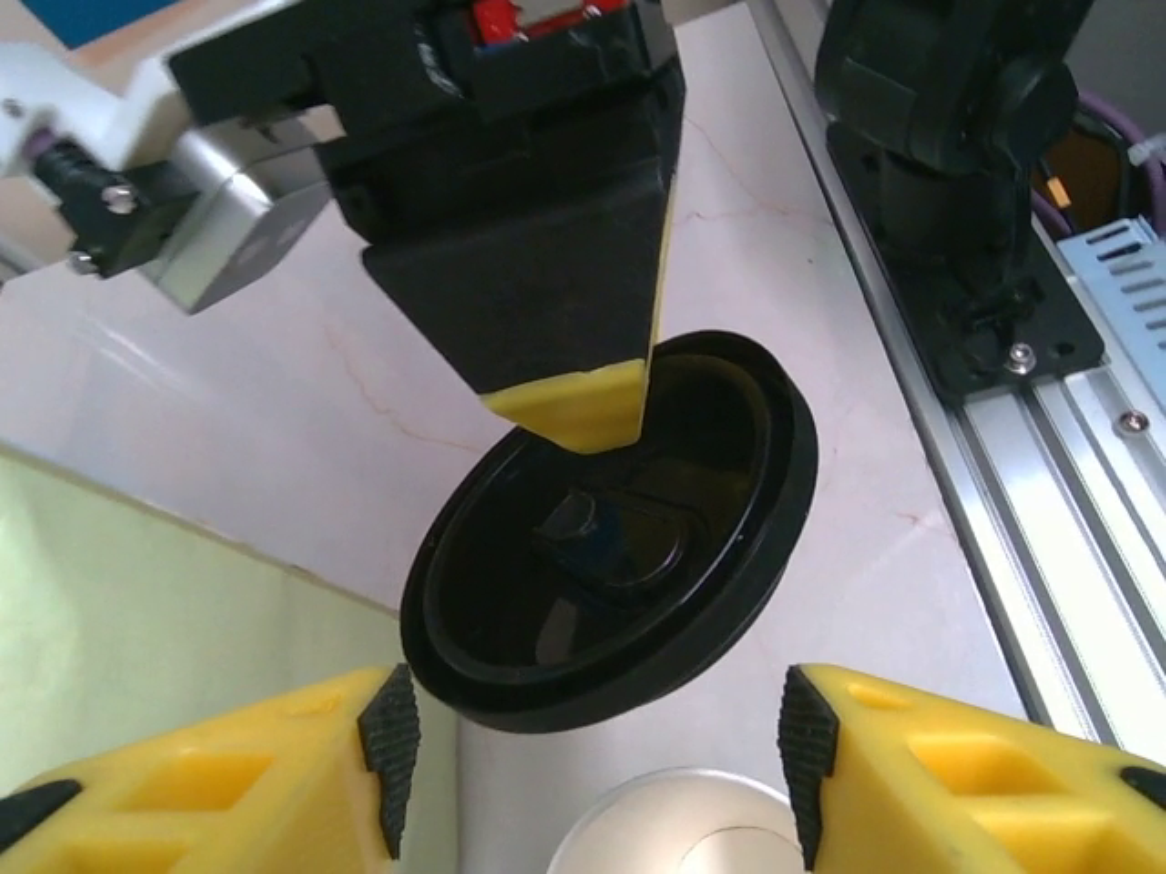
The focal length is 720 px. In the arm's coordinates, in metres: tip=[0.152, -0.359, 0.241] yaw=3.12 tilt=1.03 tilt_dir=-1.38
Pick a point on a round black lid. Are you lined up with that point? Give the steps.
Round black lid: at (611, 528)
Spot straight below the gripper: (638, 725)
Error right in the image ≈ -0.012 m
Error up in the image ≈ 0.046 m
Image right, in the arm's axes = (cos(yaw), sin(yaw)) = (cos(3.12), sin(3.12)) = (-1.000, 0.022)
Image up, in the arm's axes = (-sin(yaw), cos(yaw)) = (-0.022, -1.000)
Move = error right × image right + error up × image up = -0.012 × (-1.000, 0.022) + 0.046 × (-0.022, -1.000) = (0.011, -0.046) m
Goal = tip + move = (0.152, -0.359) + (0.011, -0.046) = (0.163, -0.405) m
Distance to move = √(0.011² + (-0.046)²) = 0.047 m
Lined up (within 0.02 m)? 0.047 ≥ 0.02, so no
